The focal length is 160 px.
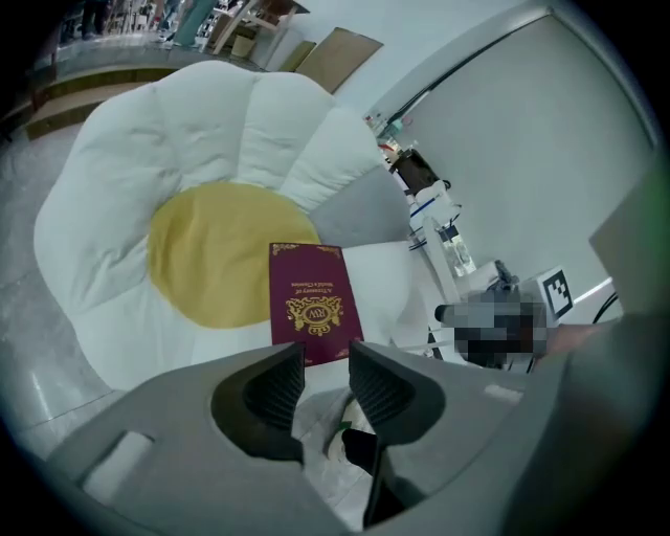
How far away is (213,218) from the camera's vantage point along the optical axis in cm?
26.6

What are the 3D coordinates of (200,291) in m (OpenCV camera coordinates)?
(-0.215, 0.041, 0.209)

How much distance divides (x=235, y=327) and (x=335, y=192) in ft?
1.442

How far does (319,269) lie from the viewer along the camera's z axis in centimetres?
29.8

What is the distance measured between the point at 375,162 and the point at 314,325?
1.682ft

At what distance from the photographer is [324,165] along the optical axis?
42.1cm

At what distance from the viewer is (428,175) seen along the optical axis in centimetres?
84.6

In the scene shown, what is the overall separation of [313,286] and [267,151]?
1.264ft

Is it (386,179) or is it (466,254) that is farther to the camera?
(466,254)

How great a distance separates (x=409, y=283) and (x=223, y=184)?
56.0cm

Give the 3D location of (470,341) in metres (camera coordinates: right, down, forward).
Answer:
(0.172, 0.095, 0.151)

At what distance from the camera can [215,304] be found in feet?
0.717

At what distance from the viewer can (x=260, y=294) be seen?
26.9cm

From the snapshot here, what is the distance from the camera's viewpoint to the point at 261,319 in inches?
10.04

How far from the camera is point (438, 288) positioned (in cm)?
85.9

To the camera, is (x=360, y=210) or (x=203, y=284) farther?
(x=360, y=210)

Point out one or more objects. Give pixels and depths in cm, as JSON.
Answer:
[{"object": "book", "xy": [311, 305], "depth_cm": 25.7}]

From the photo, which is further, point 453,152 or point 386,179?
point 453,152
